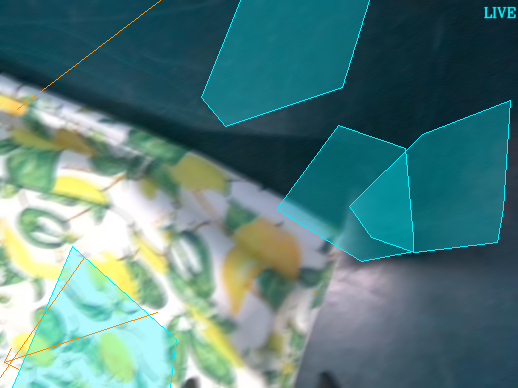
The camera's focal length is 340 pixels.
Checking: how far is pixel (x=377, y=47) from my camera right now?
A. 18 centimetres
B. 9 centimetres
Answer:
B
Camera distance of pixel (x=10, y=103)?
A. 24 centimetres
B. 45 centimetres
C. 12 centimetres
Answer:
C
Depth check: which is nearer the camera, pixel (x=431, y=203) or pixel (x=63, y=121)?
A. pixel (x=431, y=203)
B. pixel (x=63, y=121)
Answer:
A
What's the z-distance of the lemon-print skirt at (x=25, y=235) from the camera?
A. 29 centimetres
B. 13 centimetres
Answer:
B
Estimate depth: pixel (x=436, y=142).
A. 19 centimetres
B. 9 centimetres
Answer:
B
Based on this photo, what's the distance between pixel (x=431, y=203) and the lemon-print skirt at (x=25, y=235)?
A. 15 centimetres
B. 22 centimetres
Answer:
A
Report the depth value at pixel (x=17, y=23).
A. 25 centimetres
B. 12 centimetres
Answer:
B
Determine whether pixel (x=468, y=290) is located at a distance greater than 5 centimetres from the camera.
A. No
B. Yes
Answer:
B
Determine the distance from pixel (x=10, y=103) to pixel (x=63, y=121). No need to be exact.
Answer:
2 centimetres
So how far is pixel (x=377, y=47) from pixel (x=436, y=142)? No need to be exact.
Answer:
3 centimetres
